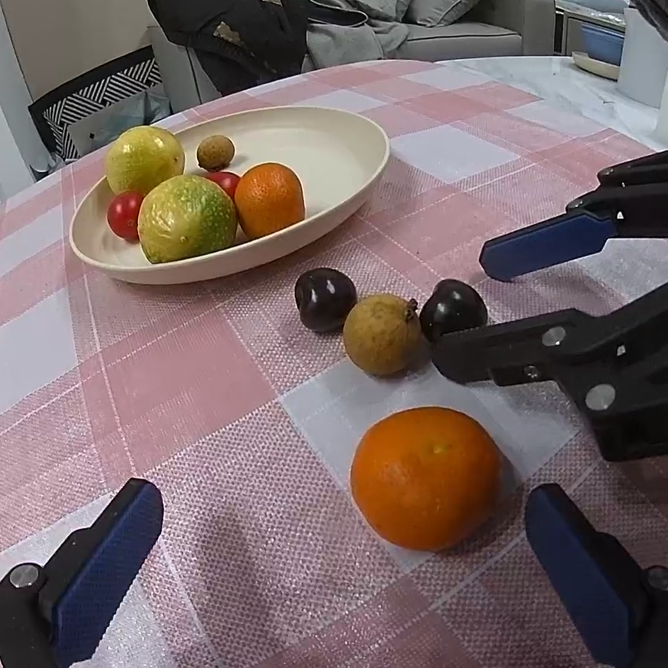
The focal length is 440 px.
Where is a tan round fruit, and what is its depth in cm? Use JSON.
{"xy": [380, 330], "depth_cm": 14.1}
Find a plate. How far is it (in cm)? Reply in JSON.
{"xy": [337, 154], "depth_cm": 26.9}
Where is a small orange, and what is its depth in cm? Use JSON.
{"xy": [427, 467], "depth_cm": 10.1}
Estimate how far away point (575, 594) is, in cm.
7.4
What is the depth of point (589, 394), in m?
0.089
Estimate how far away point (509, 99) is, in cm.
34.8
